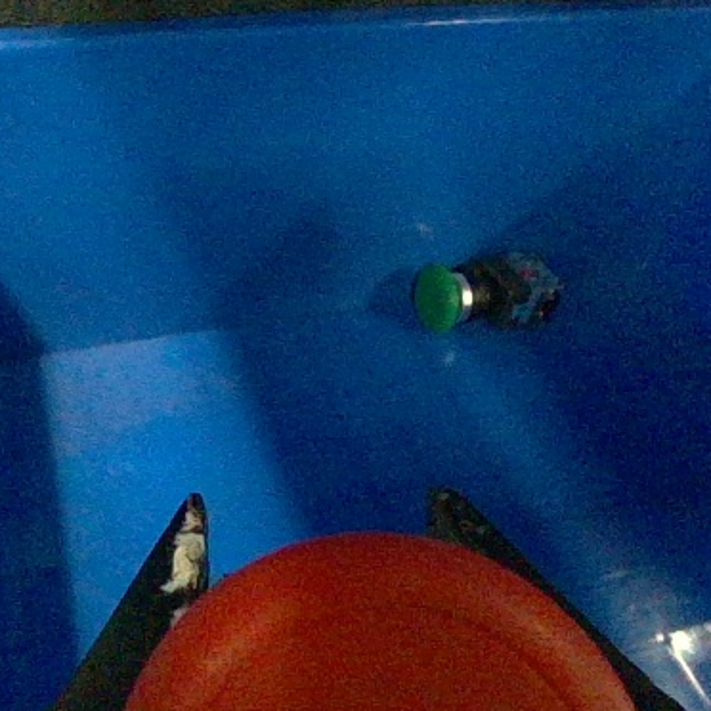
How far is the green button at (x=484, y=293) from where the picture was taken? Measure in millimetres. About 418 millimetres.
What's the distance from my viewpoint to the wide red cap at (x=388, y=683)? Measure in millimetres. About 61 millimetres.
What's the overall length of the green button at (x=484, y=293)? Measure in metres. About 0.081 metres.
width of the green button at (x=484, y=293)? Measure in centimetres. About 3.7 centimetres.
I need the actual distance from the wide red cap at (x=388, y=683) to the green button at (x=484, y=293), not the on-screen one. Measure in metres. About 0.379 metres.
